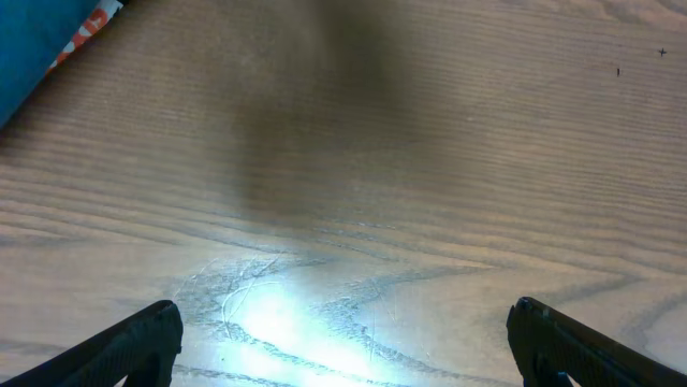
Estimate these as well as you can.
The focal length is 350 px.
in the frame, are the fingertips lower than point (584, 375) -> no
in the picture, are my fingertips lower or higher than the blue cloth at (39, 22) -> lower
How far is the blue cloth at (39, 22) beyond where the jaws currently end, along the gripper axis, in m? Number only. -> 0.103
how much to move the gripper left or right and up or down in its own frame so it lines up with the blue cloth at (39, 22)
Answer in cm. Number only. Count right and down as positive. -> (-13.8, -7.3)
